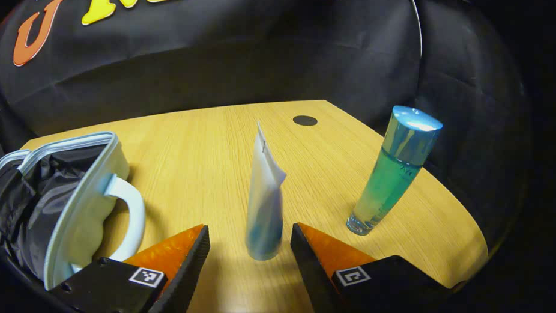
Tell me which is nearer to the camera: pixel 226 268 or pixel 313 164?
pixel 226 268

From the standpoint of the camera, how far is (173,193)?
0.207 m

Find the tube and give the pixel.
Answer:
[264,205]

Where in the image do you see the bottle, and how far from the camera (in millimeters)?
(388, 172), 118 millimeters

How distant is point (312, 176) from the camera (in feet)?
0.826

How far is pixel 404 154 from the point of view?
102 mm

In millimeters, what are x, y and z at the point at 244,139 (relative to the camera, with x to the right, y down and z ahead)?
(-59, -34, 325)

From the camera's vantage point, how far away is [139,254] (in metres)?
0.076

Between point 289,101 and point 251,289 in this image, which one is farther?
point 289,101

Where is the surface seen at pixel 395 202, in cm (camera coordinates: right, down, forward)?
(10.0, 4.5, 13.4)

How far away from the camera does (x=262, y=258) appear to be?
5.68 inches

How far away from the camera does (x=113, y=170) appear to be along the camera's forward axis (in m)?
0.160

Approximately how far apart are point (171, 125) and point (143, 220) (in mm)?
293

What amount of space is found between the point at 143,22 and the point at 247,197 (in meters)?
0.484

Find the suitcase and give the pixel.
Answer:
(78, 211)

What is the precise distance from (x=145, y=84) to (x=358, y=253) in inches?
20.41

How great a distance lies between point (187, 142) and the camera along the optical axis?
0.308m

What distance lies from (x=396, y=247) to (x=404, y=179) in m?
0.108

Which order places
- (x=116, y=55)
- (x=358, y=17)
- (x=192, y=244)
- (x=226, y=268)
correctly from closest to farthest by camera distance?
(x=192, y=244) < (x=226, y=268) < (x=116, y=55) < (x=358, y=17)

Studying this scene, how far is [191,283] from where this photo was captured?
0.079m
